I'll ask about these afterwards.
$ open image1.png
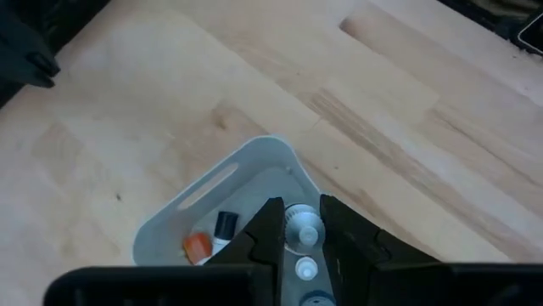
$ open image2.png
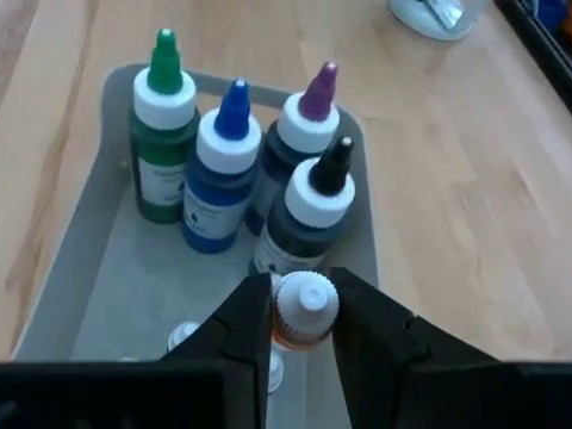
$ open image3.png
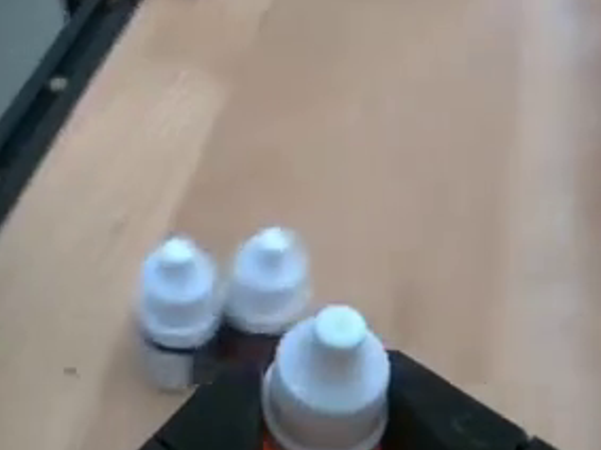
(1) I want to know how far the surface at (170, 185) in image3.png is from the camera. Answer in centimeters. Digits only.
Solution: 20.2
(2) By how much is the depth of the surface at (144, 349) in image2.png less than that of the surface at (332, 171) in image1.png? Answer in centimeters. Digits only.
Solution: 7.2
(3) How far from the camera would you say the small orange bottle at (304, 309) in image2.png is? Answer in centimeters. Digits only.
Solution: 8.0
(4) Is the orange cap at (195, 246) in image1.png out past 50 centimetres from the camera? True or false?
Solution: False.
